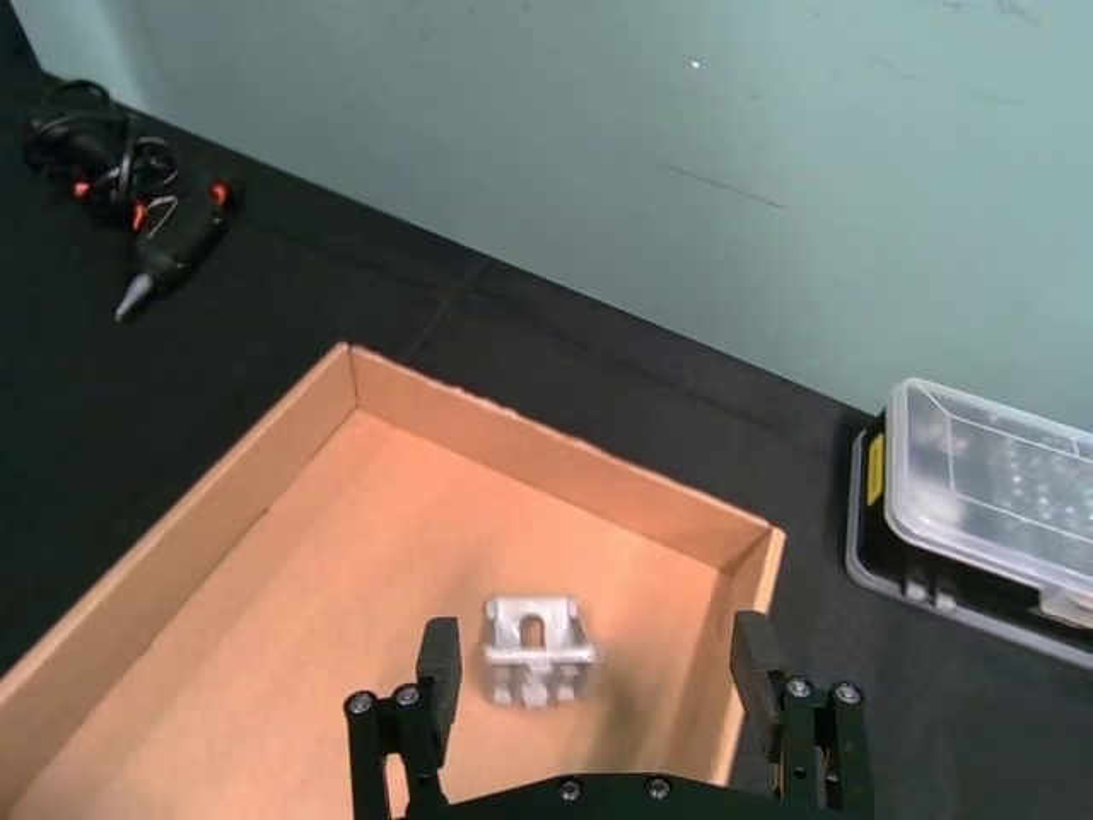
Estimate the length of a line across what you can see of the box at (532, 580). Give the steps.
Physical size ≈ 22.9 cm
Edge pixels: (96, 584), (774, 579)
Apparent size = √((774 - 96)² + (584 - 579)²) = 678 px
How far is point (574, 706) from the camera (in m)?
0.243
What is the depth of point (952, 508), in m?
0.265
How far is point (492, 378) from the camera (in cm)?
34.7
